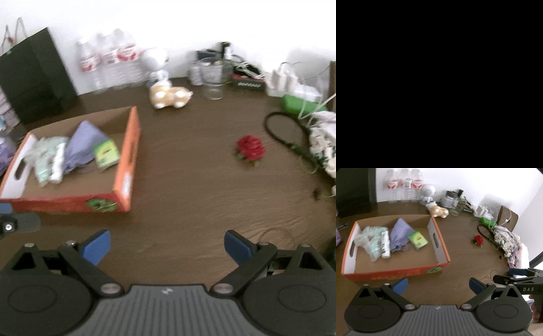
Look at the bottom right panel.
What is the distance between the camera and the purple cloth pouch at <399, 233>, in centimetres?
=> Roughly 32.2 cm.
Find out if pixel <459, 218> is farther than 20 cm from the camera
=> Yes.
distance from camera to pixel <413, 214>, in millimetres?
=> Roughly 361 mm.
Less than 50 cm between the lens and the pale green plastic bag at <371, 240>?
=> Yes.
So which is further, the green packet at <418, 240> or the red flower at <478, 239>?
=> The red flower.
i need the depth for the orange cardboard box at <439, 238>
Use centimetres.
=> Roughly 33.0 cm.
